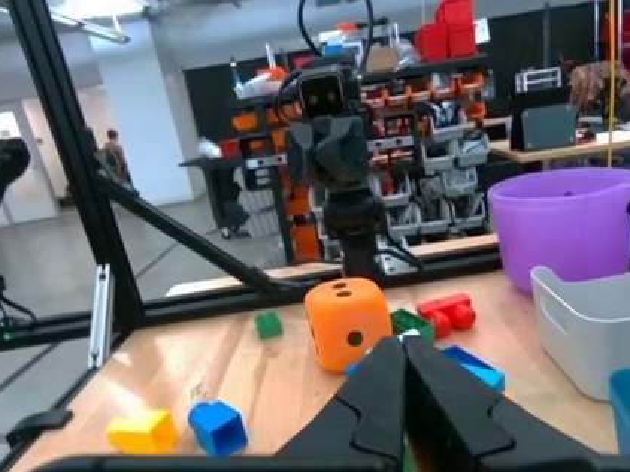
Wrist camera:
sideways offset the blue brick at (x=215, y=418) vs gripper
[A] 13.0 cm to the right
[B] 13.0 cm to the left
B
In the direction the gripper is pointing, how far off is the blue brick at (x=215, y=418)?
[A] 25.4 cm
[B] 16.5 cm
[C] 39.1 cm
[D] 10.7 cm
A
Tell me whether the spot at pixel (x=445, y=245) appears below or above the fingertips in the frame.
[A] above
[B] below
A
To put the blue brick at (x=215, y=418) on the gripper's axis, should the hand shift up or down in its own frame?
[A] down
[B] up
A
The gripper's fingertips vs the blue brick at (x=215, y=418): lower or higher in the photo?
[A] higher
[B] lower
A
